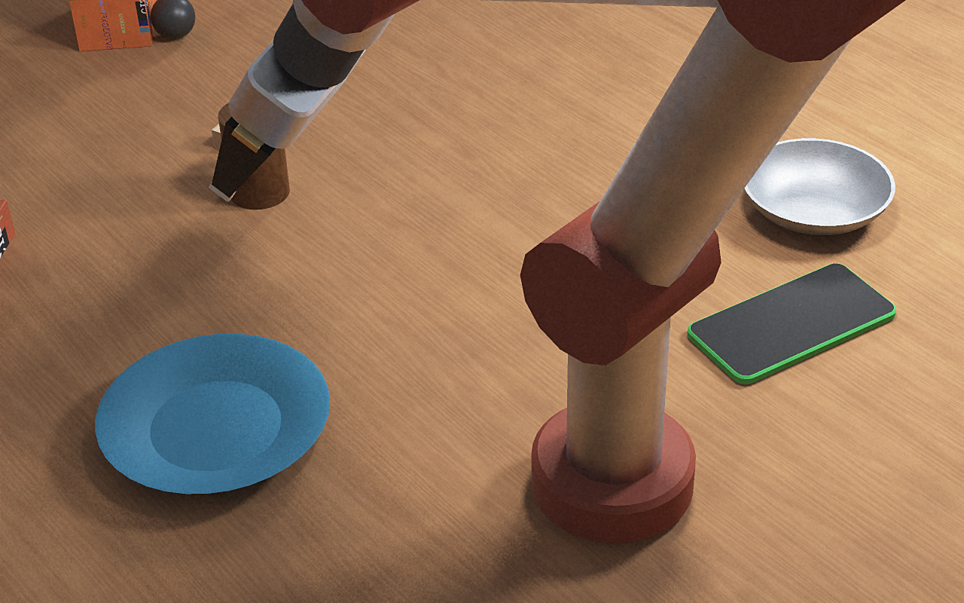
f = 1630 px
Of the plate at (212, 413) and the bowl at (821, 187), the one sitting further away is the bowl.
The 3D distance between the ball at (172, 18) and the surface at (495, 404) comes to 0.60 metres.
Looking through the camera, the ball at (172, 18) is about 1.56 metres away.
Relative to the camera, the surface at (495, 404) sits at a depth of 1.18 metres.
